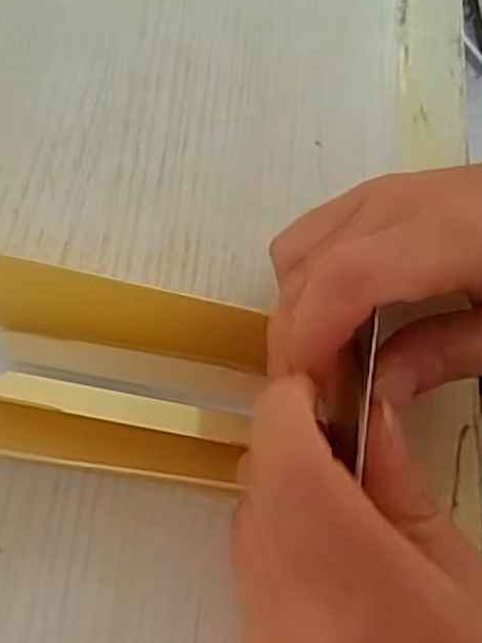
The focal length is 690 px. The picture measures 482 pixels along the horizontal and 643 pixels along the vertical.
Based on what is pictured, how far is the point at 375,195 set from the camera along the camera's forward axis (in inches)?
8.30

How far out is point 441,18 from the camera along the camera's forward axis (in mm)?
293

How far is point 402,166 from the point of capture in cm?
27.3

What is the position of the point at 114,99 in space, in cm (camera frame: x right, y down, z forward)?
(-5.0, -8.8, 26.1)

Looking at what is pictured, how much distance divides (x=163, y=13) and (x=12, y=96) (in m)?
0.074

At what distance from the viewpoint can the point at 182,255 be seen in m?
0.250

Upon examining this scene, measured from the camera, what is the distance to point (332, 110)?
27.6 cm

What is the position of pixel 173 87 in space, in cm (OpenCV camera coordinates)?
(-2.6, -9.4, 26.6)

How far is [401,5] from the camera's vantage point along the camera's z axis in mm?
291

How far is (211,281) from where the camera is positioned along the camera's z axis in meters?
0.249

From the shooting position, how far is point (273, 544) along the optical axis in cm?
18.7

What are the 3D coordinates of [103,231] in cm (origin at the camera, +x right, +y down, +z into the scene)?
(-5.0, -3.3, 24.6)

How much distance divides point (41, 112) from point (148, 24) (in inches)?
2.38

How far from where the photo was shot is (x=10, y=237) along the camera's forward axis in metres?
0.239
